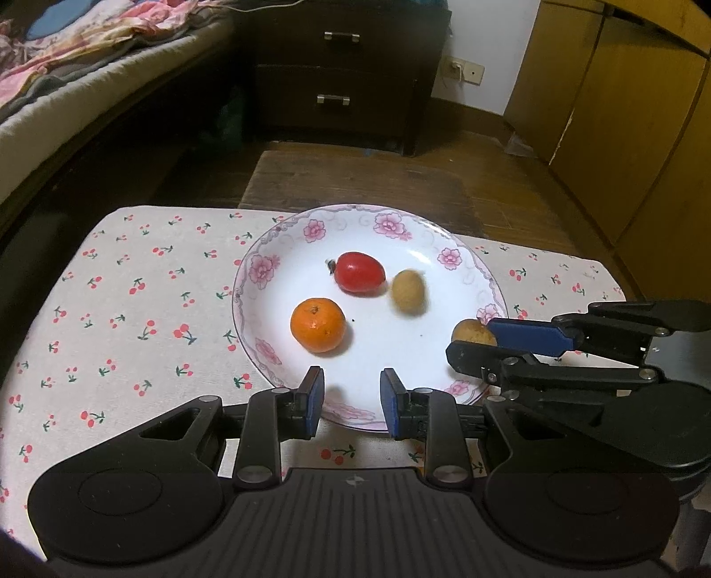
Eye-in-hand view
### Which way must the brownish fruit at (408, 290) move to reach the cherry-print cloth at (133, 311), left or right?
Left

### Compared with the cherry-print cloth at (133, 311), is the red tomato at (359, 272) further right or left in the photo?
Right

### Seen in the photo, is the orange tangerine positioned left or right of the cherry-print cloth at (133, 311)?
Right

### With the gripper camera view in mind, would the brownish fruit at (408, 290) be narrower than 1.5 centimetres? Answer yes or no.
No

